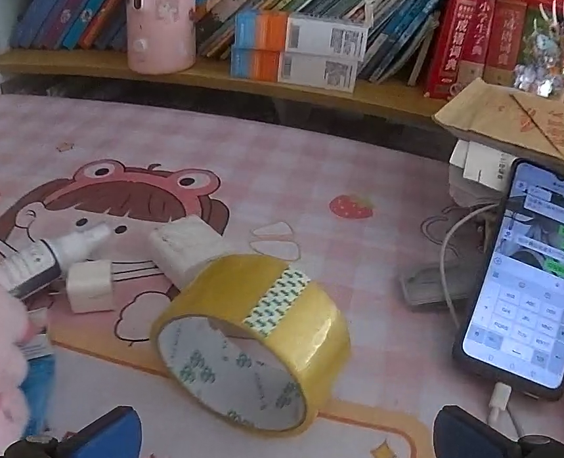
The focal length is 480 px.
What distance is the spot at (205, 193) from the camera at? No need to be exact. Spell it out.
Seventeen inches
Pick the farther one: the spot at (513, 364) or the spot at (507, 180).
The spot at (507, 180)
What depth would a depth sensor at the camera report for the spot at (103, 384)? No need to be exact. Spell it out.
Ten inches
